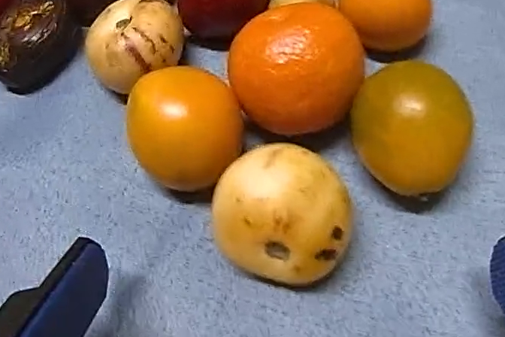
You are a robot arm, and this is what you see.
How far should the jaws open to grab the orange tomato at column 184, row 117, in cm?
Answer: Looks like 3.6 cm.
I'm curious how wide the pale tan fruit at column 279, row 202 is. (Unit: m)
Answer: Maybe 0.037 m.
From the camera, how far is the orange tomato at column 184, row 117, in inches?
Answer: That's 5.0 in.
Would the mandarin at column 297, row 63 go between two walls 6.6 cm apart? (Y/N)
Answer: Y
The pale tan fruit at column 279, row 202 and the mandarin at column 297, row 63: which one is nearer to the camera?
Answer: Closer: the pale tan fruit
